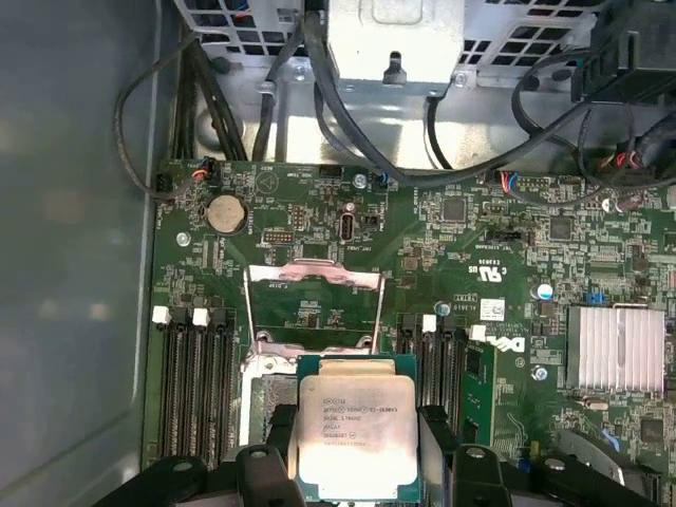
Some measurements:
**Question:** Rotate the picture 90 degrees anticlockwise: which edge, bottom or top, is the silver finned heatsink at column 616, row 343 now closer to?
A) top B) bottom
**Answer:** A

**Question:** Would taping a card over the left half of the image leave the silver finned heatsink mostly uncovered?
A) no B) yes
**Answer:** B

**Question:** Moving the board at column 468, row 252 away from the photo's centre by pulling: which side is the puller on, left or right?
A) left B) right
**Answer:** B

